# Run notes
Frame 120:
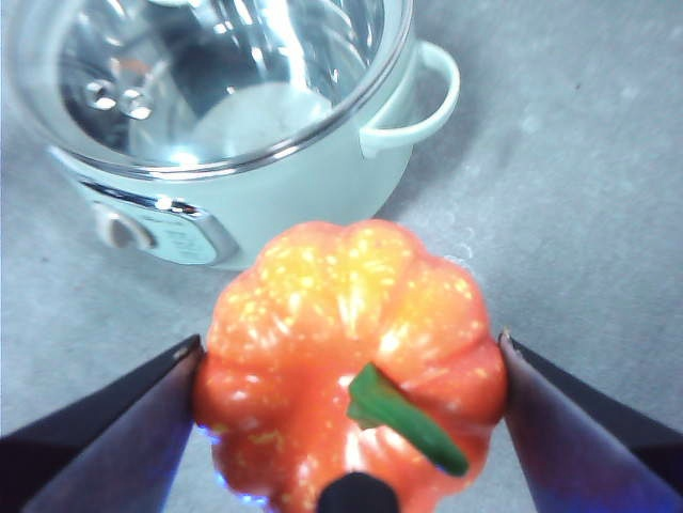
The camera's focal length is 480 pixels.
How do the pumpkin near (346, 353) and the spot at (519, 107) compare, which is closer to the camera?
The pumpkin near (346, 353)
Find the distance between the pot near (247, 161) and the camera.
9.5 inches
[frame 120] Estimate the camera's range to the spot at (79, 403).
3.6 inches
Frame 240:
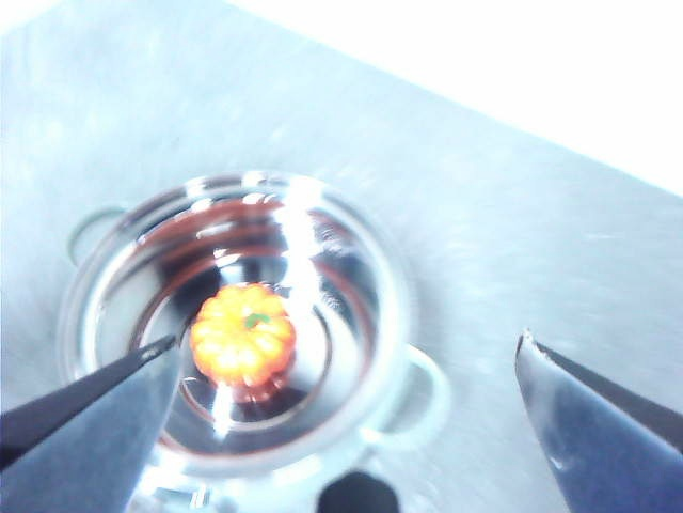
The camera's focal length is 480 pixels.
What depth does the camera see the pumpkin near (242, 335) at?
13.9 inches
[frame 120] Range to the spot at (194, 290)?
14.5 inches
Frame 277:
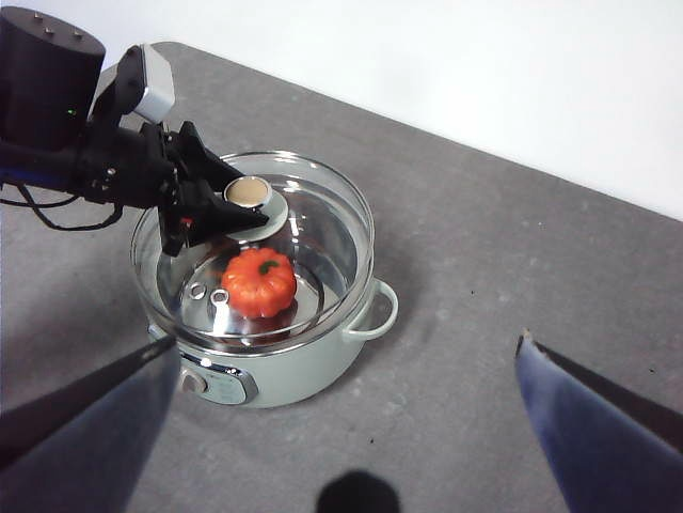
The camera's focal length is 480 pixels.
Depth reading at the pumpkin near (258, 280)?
19.9 inches
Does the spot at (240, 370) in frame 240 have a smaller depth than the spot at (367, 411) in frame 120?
Nope
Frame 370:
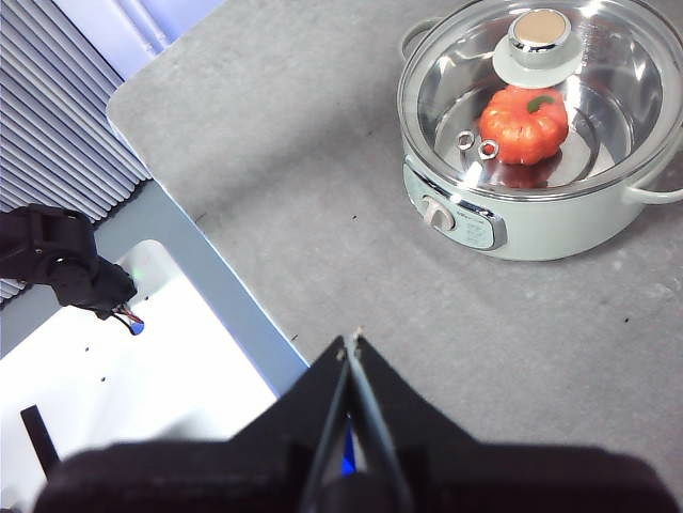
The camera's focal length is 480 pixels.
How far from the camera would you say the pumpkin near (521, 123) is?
17.4 inches
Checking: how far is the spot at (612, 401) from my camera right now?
16.7 inches
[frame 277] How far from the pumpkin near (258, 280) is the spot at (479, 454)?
11.6 inches
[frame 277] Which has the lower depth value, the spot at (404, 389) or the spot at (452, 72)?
The spot at (404, 389)
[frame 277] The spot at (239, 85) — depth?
35.9 inches
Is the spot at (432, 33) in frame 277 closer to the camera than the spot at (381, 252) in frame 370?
Nope
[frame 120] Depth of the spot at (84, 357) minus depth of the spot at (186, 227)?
3.1 inches
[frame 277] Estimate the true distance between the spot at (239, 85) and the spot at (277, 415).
25.3 inches
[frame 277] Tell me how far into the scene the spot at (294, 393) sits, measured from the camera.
19.3 inches
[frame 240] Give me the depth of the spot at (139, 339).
15.4 inches
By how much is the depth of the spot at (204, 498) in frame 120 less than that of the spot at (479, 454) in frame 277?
7.8 inches
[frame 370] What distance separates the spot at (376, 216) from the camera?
22.3 inches
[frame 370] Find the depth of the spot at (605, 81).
18.5 inches
